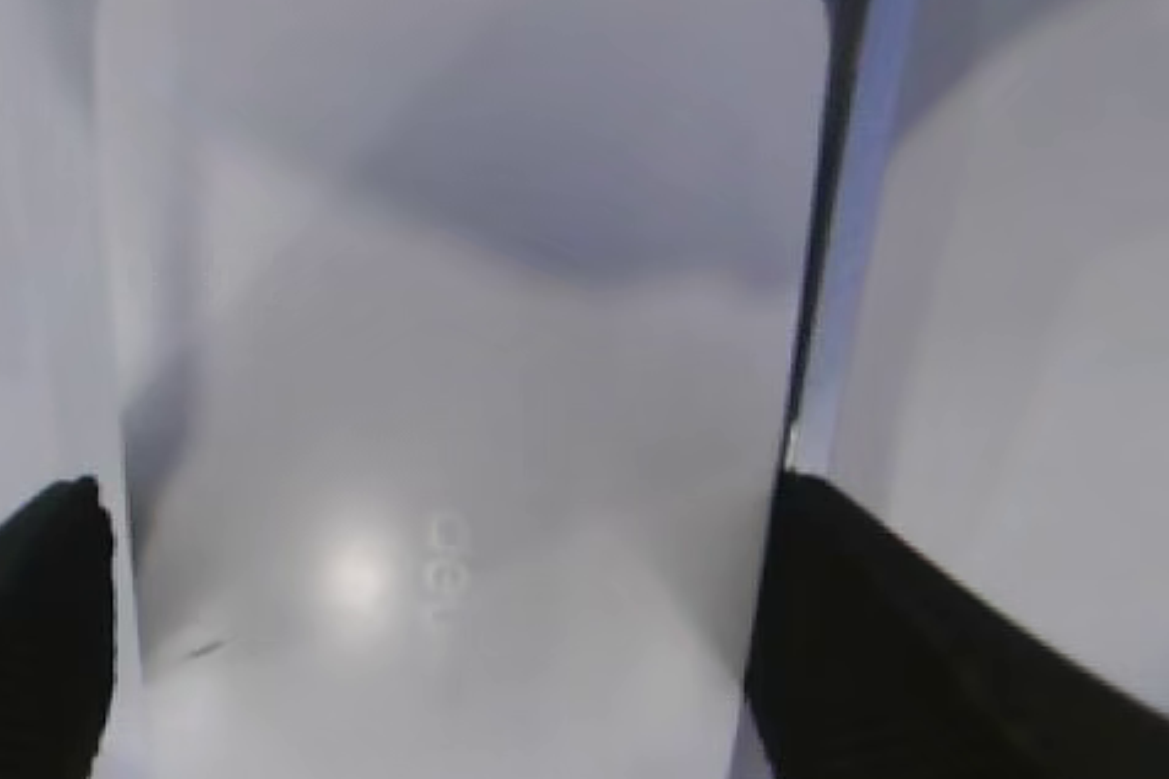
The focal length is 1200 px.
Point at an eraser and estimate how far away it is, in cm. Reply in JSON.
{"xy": [460, 418], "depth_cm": 11.0}
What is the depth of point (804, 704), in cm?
10.6
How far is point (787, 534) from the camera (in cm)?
10.8
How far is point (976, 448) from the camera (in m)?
0.16
